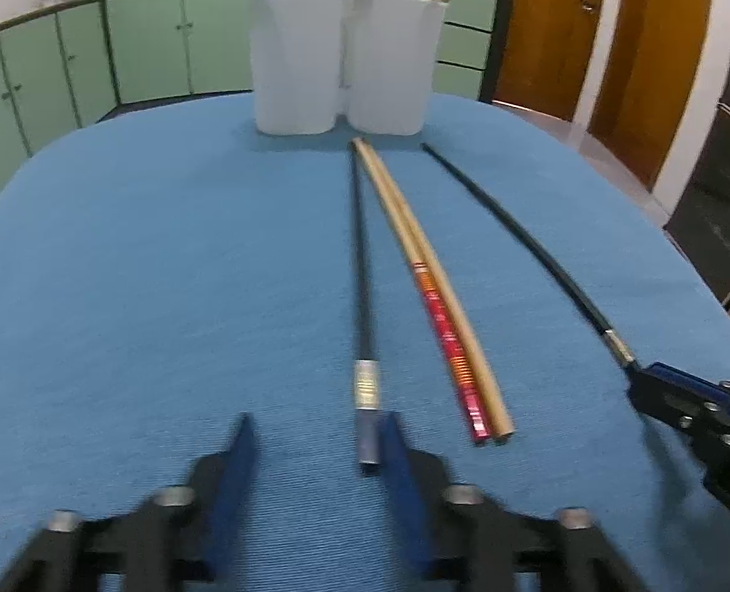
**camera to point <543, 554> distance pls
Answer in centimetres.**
6.2 cm.

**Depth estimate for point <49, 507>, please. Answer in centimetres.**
8.3 cm.

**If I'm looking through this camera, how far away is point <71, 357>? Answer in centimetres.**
12.6 cm.

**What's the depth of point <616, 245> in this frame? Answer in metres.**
0.241 m.

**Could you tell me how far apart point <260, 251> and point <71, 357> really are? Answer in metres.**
0.104 m.

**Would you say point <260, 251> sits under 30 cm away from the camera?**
Yes.

